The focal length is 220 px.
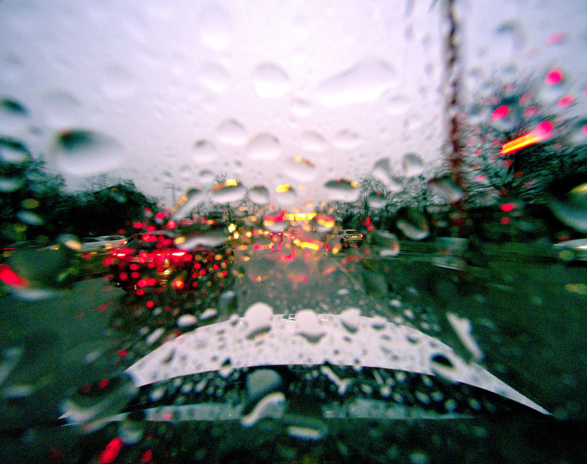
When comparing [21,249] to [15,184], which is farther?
[15,184]

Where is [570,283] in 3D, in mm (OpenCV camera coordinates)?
(6879, 1300, 5534)

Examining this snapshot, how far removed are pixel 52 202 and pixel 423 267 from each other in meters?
41.0

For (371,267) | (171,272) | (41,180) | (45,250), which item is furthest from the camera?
(41,180)

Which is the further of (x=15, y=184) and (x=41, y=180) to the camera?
(x=41, y=180)

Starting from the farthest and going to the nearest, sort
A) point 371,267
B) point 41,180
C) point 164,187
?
point 41,180
point 164,187
point 371,267

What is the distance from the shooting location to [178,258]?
15.7 ft

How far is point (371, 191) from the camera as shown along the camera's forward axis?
1394 inches

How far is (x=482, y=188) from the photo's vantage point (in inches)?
753

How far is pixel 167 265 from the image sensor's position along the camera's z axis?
4.49 m

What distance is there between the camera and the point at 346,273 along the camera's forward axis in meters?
7.82

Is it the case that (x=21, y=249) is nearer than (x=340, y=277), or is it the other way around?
(x=340, y=277)

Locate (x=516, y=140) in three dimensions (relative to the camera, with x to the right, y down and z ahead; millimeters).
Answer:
(3182, -1294, 3201)

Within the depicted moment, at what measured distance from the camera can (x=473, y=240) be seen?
1813 centimetres

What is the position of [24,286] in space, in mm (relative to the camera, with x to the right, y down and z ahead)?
(-7497, 1506, 6033)

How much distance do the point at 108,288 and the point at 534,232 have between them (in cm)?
2589

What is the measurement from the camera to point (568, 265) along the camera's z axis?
7.86m

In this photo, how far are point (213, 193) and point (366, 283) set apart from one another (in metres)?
28.5

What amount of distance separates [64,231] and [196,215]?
87.3ft

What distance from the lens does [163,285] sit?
438 cm

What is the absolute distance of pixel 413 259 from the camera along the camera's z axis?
10.4 meters

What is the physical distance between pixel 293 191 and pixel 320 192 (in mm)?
8836

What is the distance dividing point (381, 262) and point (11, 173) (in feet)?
187
